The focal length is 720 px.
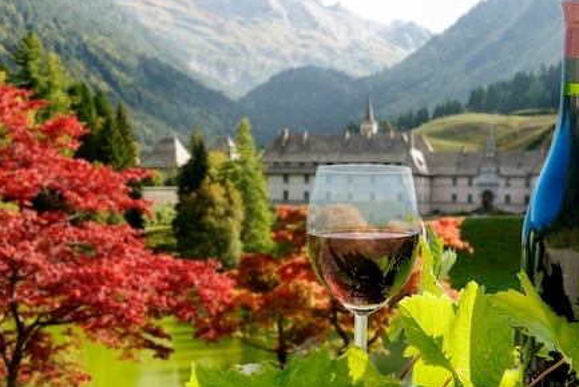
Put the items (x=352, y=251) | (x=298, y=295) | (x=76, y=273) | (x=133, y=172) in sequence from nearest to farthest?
(x=352, y=251) → (x=76, y=273) → (x=133, y=172) → (x=298, y=295)

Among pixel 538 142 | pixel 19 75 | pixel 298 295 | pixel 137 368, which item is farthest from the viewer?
pixel 538 142

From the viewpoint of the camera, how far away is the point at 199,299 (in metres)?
9.34

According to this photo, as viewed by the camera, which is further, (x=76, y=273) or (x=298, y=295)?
(x=298, y=295)

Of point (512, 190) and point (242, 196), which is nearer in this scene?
point (242, 196)

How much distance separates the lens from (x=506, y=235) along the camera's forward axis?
44334 mm

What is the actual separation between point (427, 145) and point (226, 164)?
1444 inches

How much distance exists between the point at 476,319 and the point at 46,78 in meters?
36.2

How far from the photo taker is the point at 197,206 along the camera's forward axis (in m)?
30.6

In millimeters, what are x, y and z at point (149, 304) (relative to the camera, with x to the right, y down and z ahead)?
(-1802, 1425, 9134)

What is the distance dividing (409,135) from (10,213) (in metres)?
62.1

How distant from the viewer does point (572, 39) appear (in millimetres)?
1274

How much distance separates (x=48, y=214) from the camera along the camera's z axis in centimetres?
937

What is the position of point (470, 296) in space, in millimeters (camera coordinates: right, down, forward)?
(186, 106, 735)

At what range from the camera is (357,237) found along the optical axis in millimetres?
1235

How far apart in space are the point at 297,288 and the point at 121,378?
634cm

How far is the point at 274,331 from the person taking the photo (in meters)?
15.7

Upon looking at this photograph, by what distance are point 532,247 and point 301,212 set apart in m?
12.8

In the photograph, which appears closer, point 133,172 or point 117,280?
point 117,280

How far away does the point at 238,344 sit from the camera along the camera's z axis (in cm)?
1984

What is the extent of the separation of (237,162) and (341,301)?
3875cm

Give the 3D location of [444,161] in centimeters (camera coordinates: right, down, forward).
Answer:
(1480, -304, 6865)

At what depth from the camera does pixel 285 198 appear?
67470 millimetres
